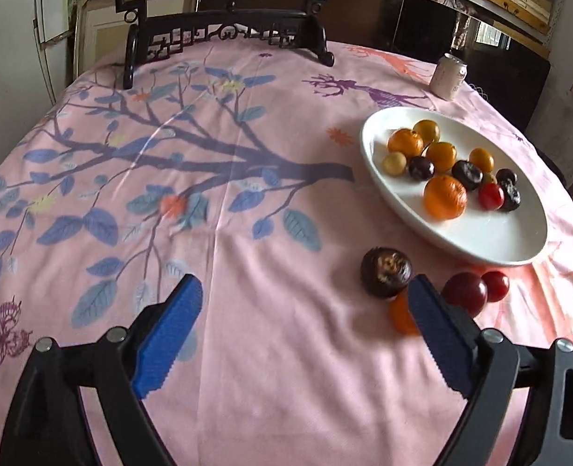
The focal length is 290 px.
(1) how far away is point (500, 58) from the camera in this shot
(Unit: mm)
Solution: 889 millimeters
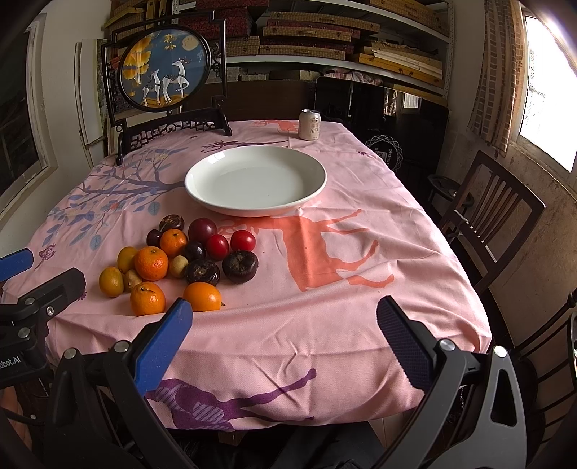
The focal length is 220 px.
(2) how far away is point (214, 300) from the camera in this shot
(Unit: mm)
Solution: 204 millimeters
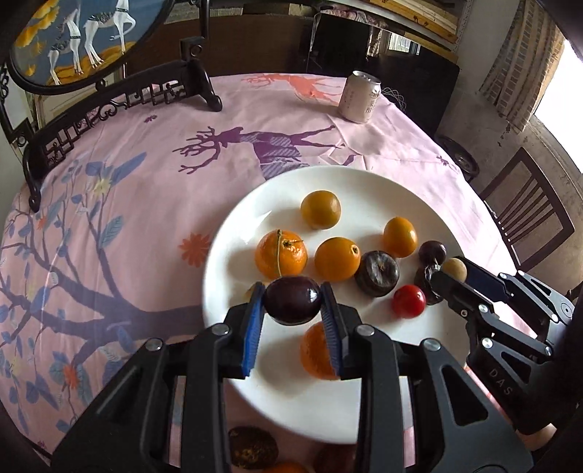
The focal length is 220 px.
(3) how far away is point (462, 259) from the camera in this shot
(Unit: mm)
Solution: 136 millimeters
